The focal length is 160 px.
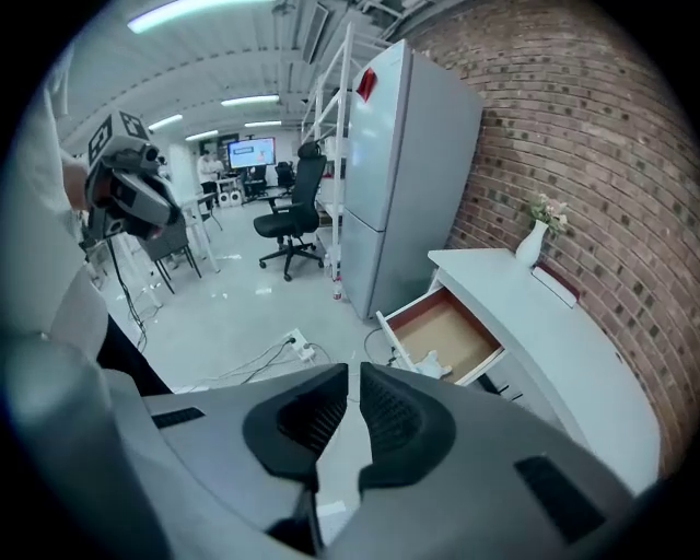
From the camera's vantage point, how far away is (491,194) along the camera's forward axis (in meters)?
0.75

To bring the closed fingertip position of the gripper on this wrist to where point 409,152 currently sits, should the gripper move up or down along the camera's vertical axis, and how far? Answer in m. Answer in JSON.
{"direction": "up", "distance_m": 0.615}

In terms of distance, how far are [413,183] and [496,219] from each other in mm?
560

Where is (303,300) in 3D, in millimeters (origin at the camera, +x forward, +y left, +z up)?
(1396, 409, -182)

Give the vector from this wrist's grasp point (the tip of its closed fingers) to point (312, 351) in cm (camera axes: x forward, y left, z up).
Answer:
(89.1, 24.0, -41.0)

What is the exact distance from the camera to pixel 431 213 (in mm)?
878

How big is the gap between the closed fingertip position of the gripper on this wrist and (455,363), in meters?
0.59

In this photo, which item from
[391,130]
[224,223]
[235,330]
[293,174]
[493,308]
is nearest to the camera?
[493,308]

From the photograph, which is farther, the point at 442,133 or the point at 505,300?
the point at 442,133

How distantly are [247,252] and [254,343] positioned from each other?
140.7 centimetres

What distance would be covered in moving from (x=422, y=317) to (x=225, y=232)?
3.19m

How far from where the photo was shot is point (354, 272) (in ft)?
4.00

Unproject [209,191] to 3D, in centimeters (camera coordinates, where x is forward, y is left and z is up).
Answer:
(382.0, 432.3, 266.6)

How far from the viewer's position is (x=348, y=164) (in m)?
0.98

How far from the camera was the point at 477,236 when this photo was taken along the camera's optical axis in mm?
906

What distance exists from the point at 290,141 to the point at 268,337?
246.11 inches

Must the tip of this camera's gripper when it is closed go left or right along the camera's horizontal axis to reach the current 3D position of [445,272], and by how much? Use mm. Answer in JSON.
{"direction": "right", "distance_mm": 323}

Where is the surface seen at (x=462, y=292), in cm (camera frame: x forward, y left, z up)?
(45.0, -33.7, -4.1)

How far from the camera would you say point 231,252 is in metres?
1.91

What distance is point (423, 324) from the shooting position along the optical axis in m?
0.63

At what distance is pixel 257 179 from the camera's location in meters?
4.24

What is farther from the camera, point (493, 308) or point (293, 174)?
point (293, 174)

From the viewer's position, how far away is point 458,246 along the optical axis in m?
1.06

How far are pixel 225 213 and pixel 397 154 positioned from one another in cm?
431.7

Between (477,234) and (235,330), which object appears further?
(235,330)

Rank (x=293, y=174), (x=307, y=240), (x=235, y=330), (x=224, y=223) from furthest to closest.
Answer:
(x=293, y=174)
(x=224, y=223)
(x=307, y=240)
(x=235, y=330)

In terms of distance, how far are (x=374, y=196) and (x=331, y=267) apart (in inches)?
37.24
